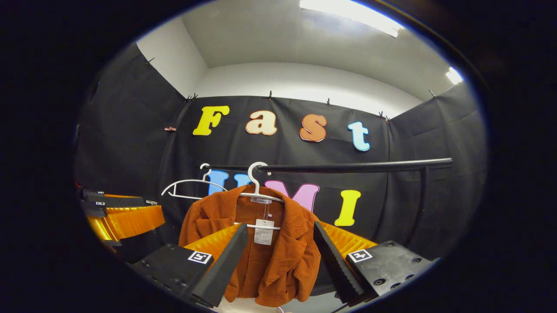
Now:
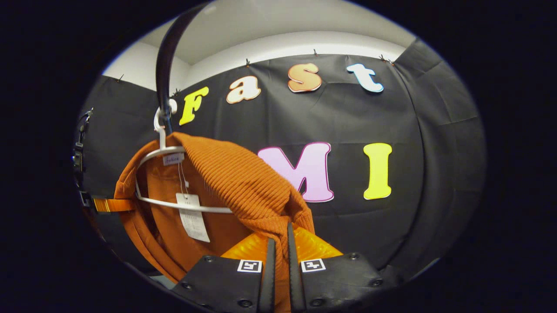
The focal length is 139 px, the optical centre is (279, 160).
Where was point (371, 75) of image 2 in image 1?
[364, 134]
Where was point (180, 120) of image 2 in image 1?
[195, 130]
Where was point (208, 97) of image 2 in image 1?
[227, 118]
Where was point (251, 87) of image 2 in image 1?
[270, 123]
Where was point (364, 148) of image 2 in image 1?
[342, 192]
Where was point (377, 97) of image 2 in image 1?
[361, 154]
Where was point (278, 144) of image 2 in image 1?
[282, 179]
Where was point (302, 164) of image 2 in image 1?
[297, 197]
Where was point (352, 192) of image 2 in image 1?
[327, 219]
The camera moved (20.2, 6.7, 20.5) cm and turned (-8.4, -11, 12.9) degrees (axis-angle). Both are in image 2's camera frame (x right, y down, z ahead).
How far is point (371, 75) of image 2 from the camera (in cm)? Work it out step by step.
In image 1: (364, 134)
Lens distortion: too large to triangulate
Depth ≈ 55.9 cm
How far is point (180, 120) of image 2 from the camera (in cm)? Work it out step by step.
In image 1: (195, 130)
Lens distortion: too large to triangulate
Depth ≈ 82.7 cm
